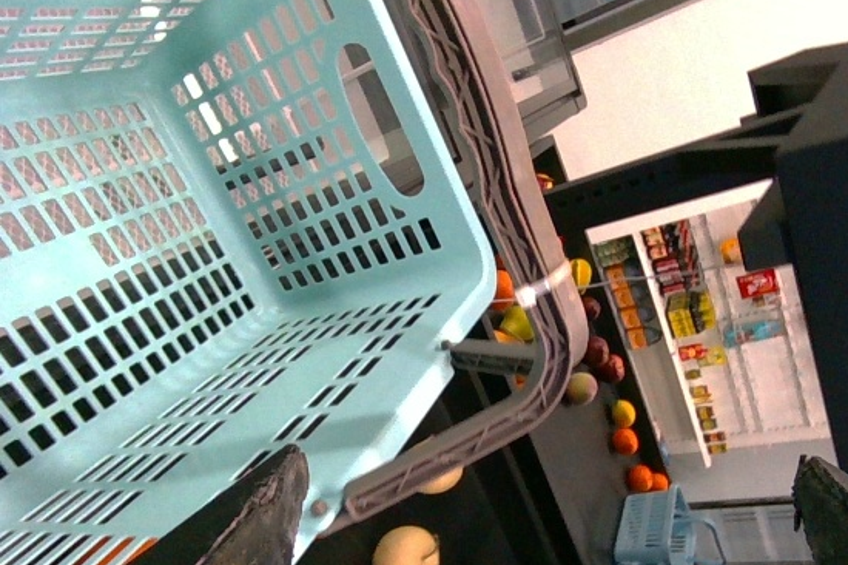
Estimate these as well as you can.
From the end effector fingertips to the teal basket at x=170, y=257 it is 420mm.
From the end effector fingertips to the grey handle at x=464, y=454 it is 157mm.
